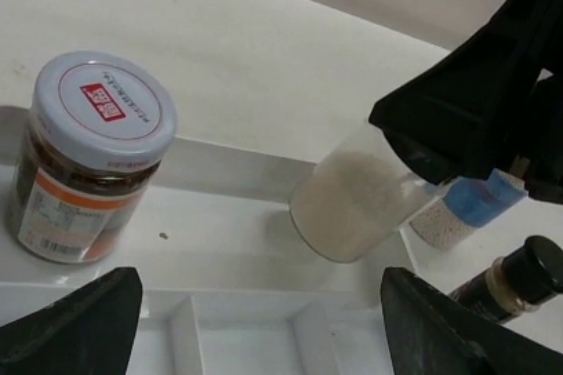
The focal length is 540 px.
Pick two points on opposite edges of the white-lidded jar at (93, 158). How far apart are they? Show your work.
Physical span ≈ 10.6 cm
Edges: (70, 263), (117, 57)
Span in the image = √((117 - 70)² + (263 - 57)²) = 211 px
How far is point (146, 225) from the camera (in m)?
0.323
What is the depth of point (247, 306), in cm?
30.1
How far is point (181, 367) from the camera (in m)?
0.275
